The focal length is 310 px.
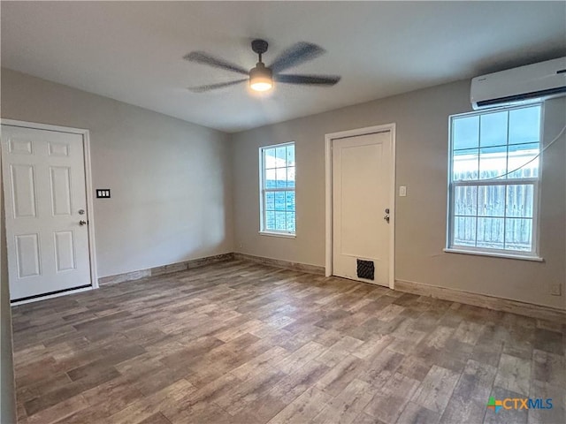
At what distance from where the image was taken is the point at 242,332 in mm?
2711

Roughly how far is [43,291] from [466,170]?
5.13 m

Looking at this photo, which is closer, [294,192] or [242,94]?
[242,94]

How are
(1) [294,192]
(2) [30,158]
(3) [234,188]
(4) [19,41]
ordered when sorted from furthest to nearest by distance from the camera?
(3) [234,188] > (1) [294,192] > (2) [30,158] > (4) [19,41]

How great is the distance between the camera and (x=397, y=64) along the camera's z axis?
9.80 ft

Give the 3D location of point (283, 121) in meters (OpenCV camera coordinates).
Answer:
(0.01, -1.45, 4.90)

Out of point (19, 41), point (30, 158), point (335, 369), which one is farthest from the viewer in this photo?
point (30, 158)

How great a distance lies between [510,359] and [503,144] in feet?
6.73

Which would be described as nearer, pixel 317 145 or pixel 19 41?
pixel 19 41

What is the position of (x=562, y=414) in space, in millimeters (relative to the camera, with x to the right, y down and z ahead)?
(1542, 1122, 1694)

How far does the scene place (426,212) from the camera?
11.7ft

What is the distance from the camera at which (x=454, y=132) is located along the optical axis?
3393 millimetres

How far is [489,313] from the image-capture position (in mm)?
3059

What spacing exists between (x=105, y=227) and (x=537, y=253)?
504 centimetres

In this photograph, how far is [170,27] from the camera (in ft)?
8.32

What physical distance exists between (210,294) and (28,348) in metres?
1.73

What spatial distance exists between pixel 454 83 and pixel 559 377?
278 cm

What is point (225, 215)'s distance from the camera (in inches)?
227

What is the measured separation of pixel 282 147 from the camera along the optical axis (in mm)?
5070

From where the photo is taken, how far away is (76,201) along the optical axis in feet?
13.0

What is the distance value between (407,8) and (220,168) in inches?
160

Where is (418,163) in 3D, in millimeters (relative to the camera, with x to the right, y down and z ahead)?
(1591, -565, 3594)

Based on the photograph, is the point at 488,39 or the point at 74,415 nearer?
the point at 74,415
